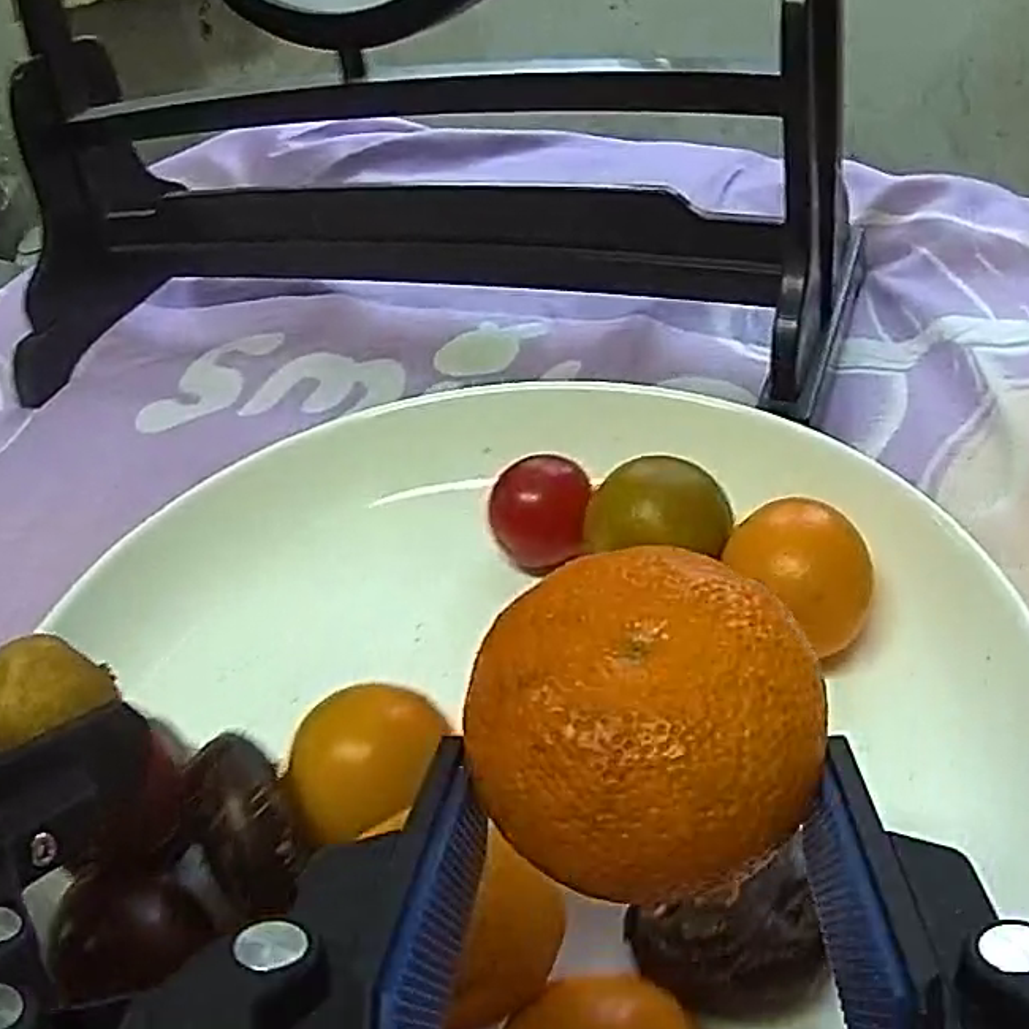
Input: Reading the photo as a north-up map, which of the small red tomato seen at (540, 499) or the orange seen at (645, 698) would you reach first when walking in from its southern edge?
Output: the orange
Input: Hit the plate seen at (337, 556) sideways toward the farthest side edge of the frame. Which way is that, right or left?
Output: right
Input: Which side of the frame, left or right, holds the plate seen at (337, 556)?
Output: left
